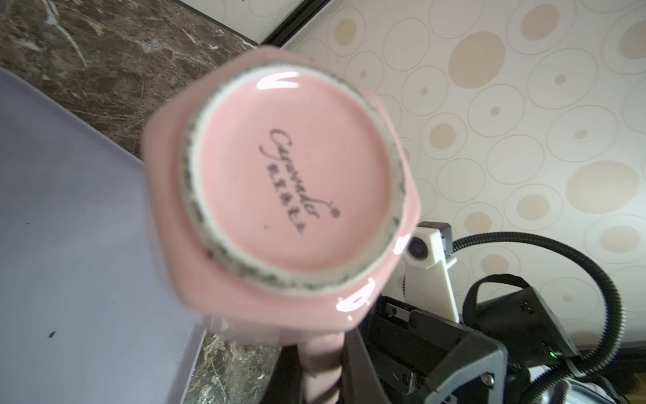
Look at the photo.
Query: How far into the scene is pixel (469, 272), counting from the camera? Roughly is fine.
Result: 61 cm
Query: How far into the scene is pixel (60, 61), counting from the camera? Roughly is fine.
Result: 23 cm
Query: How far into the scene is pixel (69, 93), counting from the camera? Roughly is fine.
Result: 23 cm
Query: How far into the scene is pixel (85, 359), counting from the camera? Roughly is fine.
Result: 18 cm
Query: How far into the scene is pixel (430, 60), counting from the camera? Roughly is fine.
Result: 53 cm
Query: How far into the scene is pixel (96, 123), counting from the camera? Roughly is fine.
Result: 24 cm
